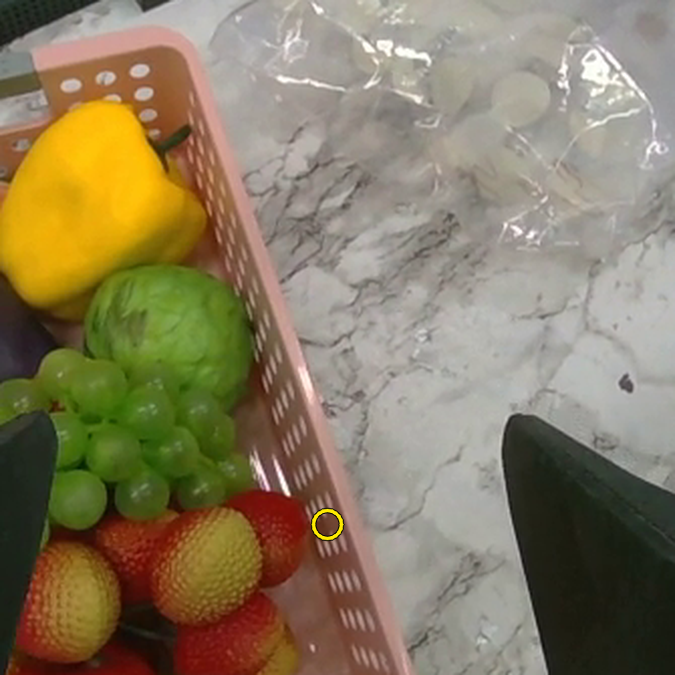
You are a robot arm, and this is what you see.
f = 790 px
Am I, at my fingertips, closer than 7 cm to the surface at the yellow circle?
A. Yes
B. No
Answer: B
